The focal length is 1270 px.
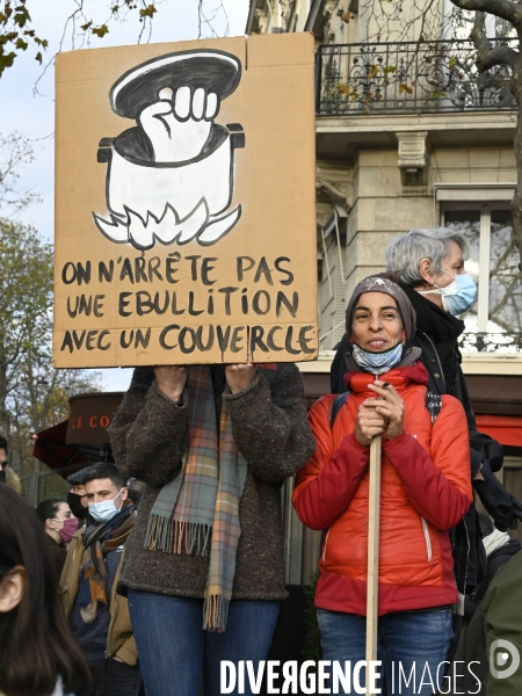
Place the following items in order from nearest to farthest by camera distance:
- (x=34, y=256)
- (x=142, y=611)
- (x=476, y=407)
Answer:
(x=142, y=611)
(x=476, y=407)
(x=34, y=256)

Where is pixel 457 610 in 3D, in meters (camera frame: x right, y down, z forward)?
(0.67, 0.90, 4.32)

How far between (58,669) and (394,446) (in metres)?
1.68

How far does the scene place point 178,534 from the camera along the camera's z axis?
404 centimetres

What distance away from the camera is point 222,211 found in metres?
4.12

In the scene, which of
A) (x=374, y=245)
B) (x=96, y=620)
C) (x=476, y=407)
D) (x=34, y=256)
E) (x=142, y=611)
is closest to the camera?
(x=142, y=611)

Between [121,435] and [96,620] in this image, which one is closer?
[121,435]

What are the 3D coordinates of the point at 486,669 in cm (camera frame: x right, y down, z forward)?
(60, 86, 336)

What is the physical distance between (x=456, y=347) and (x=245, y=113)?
4.12 ft

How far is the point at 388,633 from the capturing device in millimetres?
4113

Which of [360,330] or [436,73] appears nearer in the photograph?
[360,330]

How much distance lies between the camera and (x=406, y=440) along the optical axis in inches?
161

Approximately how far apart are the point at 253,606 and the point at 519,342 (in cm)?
1277

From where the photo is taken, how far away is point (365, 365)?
4.34 metres

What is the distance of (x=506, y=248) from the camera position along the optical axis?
16.8 metres

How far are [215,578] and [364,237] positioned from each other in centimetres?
1360

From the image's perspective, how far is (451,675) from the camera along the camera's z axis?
3.55 meters

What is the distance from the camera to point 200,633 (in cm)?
405

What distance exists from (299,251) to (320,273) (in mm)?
17181

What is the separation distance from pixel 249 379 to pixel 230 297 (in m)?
0.28

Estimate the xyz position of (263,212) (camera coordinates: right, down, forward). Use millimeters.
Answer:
(9, -437, 4090)

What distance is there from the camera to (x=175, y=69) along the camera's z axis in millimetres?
4254

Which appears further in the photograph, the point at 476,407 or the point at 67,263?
the point at 476,407
